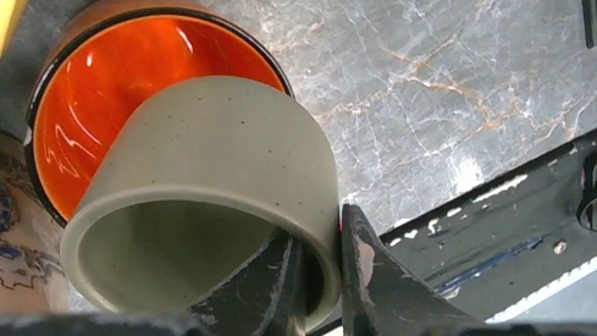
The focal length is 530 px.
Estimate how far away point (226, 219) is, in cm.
16.2
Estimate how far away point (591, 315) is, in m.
0.472
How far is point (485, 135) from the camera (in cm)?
34.1
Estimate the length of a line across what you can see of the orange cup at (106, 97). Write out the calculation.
Real size ≈ 7.1 cm
Opposite edges: (26, 143), (235, 25)
Apparent size = √((235 − 26)² + (143 − 25)²) = 240 px
